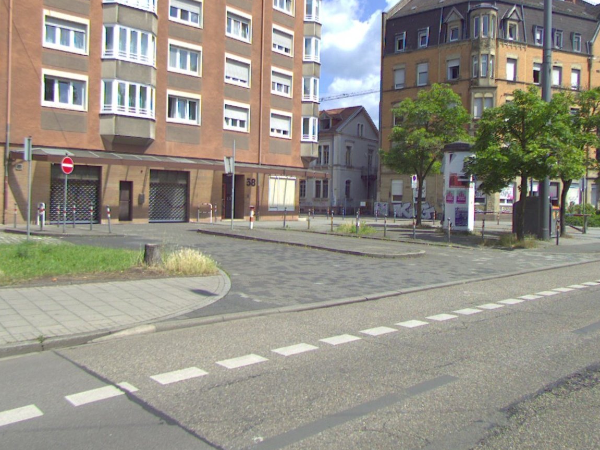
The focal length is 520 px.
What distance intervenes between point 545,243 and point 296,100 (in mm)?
19633

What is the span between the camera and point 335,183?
53653 millimetres

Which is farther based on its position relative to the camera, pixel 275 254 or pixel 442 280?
pixel 275 254

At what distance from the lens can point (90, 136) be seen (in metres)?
24.9

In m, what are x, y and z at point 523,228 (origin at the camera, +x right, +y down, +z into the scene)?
(8.28, 0.09, 19.85)

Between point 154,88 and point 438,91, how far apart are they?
1512cm

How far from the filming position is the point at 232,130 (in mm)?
30680

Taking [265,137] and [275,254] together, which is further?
[265,137]

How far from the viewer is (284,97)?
3406 centimetres

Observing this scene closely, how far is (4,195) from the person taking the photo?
22.4 meters

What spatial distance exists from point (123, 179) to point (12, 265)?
17.2 metres

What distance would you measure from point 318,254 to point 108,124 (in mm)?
15385

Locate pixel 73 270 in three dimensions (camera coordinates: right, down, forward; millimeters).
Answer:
(-4214, 809, 9423)

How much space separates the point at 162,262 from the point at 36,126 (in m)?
16.8

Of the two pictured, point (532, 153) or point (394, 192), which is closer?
point (532, 153)

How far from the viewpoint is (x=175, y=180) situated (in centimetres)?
2860

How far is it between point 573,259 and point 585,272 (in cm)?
351

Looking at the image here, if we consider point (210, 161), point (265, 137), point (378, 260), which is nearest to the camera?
point (378, 260)

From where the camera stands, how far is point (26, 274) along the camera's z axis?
350 inches

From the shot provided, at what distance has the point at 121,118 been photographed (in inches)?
997

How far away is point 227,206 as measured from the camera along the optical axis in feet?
105

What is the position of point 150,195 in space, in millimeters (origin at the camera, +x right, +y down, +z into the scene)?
(-9237, -1737, 31333)

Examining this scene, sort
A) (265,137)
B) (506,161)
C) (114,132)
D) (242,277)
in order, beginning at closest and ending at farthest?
(242,277) < (506,161) < (114,132) < (265,137)
